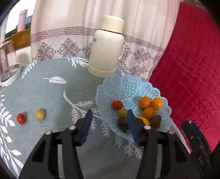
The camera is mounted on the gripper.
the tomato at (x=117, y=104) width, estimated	0.027 m
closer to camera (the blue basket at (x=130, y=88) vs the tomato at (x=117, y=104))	the tomato
